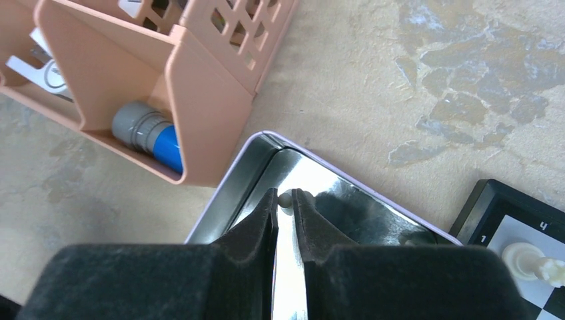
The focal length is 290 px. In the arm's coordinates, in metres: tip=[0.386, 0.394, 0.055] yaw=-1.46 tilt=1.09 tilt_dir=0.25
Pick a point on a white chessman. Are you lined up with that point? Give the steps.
White chessman: pixel (532, 267)
Spot straight below the gripper: (300, 198)
Gap right in the image: about 0.112 m
Gap up in the image: about -0.034 m
Image right, in the arm's axes = (cos(yaw), sin(yaw)) = (cos(-1.46), sin(-1.46)) = (0.111, -0.994)
Image up, in the arm's axes = (-sin(yaw), cos(yaw)) = (0.994, 0.111)
Move = gap right * image right + gap up * image up = 0.112 * (0.111, -0.994) + (-0.034) * (0.994, 0.111) = (-0.021, -0.115) m
New position = tip + move = (0.386, 0.394) + (-0.021, -0.115) = (0.365, 0.279) m
Length of the move = sqrt((-0.021)^2 + (-0.115)^2) = 0.117 m
Lined up (within 0.02 m)? 0.117 >= 0.02, so no
